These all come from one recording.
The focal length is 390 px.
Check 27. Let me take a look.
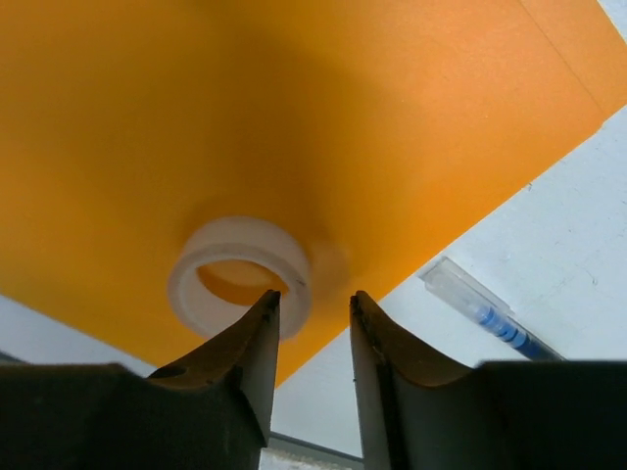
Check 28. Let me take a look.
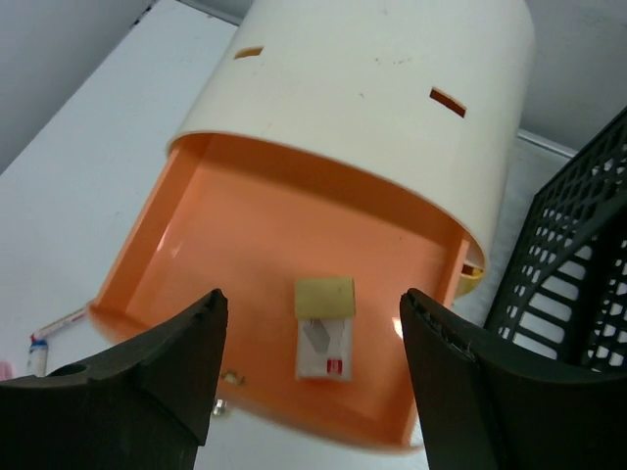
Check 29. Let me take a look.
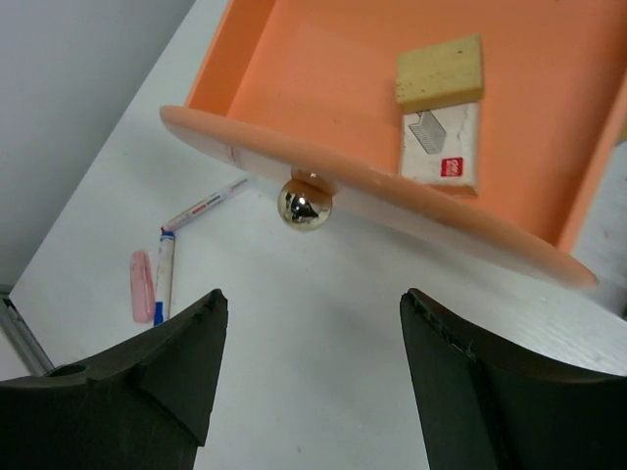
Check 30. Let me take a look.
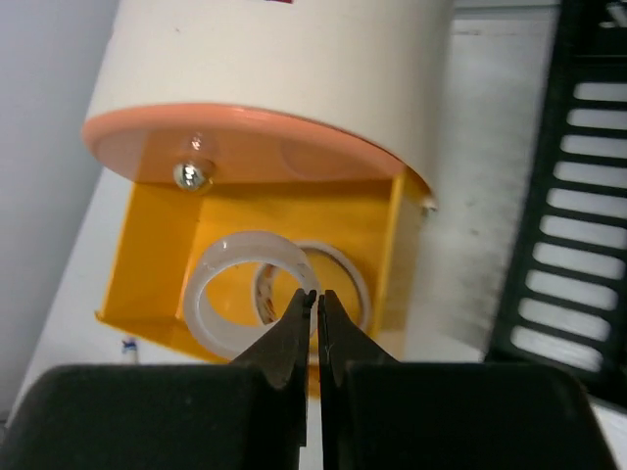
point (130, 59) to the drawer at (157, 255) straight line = 171 mm
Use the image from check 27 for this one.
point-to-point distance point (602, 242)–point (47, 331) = 248 mm
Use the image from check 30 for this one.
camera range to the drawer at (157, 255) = 318 mm
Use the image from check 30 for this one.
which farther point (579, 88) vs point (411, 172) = point (579, 88)
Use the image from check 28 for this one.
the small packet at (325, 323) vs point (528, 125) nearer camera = the small packet at (325, 323)
